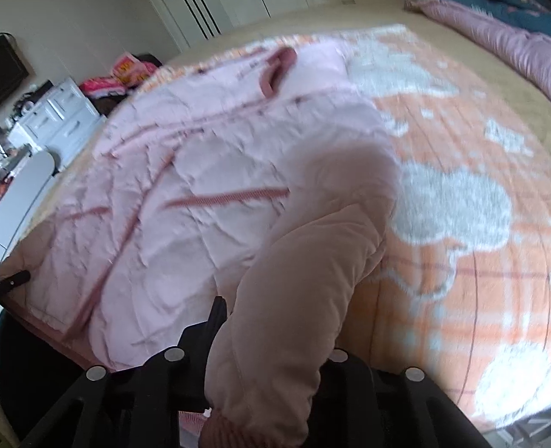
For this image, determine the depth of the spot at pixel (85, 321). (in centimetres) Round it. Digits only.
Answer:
20
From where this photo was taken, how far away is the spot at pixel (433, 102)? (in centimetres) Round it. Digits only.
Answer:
27
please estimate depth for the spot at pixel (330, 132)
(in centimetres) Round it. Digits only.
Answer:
23
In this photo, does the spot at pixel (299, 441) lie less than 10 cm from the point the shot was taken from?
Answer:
Yes
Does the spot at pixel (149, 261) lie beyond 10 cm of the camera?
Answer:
Yes
